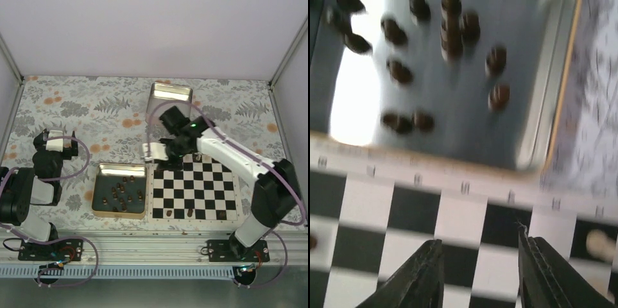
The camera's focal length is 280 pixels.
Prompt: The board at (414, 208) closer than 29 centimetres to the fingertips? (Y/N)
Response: Y

